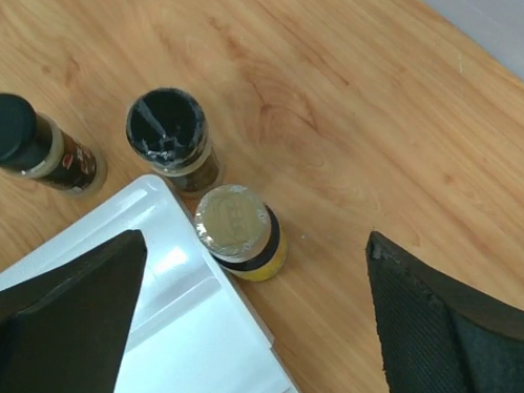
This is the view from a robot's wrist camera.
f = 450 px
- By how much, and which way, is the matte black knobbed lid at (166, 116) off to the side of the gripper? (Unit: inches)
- It's 1.9 in left.
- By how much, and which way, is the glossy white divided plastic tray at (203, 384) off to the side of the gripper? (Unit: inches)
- It's 1.5 in left.
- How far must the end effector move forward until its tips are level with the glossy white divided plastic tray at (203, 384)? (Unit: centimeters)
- That'd be 0.9 cm.
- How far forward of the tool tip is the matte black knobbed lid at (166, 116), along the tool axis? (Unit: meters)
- 0.094 m forward.
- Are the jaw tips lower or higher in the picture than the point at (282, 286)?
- In the picture, the jaw tips appear higher than the point at (282, 286).
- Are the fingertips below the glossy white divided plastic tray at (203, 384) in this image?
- No.
